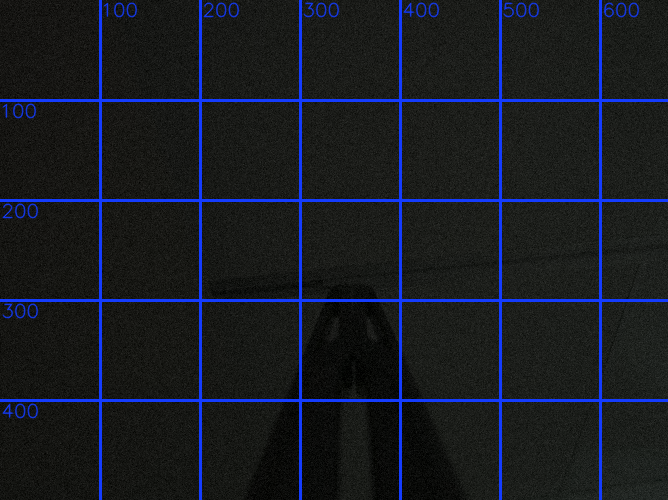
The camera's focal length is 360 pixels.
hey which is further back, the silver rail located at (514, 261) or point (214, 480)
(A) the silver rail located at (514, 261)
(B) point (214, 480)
A
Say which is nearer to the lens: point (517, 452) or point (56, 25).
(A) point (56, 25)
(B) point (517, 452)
A
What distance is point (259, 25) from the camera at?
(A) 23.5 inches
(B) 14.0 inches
A
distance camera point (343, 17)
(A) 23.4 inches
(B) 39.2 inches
A
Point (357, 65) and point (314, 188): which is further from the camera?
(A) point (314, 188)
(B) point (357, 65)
A
